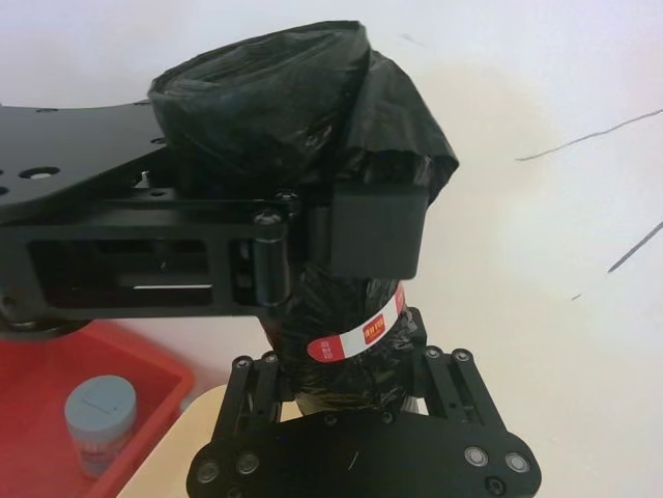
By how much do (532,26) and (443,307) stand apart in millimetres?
173

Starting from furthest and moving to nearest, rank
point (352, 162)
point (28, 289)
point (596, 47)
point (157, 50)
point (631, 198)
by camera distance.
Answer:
point (157, 50) → point (631, 198) → point (596, 47) → point (352, 162) → point (28, 289)

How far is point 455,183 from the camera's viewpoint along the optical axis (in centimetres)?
23.6

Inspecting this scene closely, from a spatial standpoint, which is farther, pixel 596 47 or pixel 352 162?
pixel 596 47

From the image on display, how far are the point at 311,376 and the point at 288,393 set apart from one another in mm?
15

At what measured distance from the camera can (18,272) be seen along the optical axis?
65 millimetres

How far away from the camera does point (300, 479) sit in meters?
0.10

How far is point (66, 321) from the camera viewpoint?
0.07 m

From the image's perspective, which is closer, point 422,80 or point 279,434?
point 279,434

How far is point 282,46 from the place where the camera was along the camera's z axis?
90 millimetres

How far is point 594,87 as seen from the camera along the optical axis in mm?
186

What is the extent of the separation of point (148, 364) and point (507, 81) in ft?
1.20

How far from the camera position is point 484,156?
0.726 feet

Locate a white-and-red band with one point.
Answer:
(357, 334)

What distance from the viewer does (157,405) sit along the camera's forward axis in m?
0.39

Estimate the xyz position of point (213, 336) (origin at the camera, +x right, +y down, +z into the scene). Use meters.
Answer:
(-0.114, 0.083, 0.386)

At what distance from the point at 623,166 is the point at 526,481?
0.565 feet

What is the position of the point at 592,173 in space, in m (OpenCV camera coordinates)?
(0.132, -0.038, 0.207)
